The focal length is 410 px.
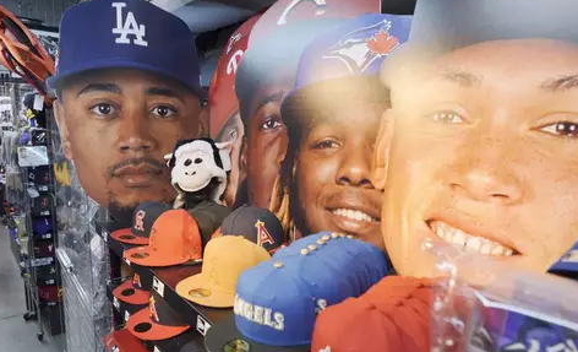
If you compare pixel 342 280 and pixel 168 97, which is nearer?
pixel 342 280

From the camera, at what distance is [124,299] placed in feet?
5.83

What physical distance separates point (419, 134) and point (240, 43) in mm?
1116

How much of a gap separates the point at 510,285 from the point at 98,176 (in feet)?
7.85

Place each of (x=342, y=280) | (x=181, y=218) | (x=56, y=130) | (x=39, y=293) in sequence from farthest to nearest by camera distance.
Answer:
(x=39, y=293) → (x=56, y=130) → (x=181, y=218) → (x=342, y=280)

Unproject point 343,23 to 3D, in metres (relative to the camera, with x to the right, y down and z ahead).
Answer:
(0.16, -0.45, 1.25)

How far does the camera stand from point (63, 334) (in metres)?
3.43

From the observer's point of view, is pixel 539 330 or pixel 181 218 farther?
pixel 181 218

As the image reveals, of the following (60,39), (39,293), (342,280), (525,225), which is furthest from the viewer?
(39,293)

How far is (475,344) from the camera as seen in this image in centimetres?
42

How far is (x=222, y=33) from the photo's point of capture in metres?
2.31

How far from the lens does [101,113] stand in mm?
2317

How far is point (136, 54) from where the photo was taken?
2209mm

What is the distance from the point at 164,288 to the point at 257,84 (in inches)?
33.5

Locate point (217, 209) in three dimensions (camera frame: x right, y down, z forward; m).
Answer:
(-0.31, 0.14, 1.76)

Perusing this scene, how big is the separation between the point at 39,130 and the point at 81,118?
161cm

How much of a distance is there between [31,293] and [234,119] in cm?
294

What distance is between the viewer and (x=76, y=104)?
7.76 ft

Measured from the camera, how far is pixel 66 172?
2749mm

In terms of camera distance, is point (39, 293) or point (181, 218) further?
point (39, 293)

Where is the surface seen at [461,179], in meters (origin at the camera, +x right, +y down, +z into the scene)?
(0.38, 0.01, 0.91)

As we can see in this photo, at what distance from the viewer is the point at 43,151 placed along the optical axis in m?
3.42

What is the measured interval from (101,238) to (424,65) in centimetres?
190
